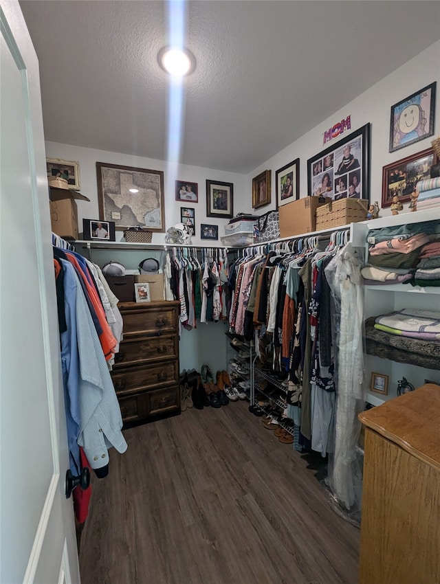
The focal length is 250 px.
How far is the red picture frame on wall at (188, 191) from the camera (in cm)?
282.0
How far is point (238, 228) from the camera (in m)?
2.64
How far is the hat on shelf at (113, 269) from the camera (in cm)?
238.8
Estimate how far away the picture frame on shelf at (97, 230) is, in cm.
228.3
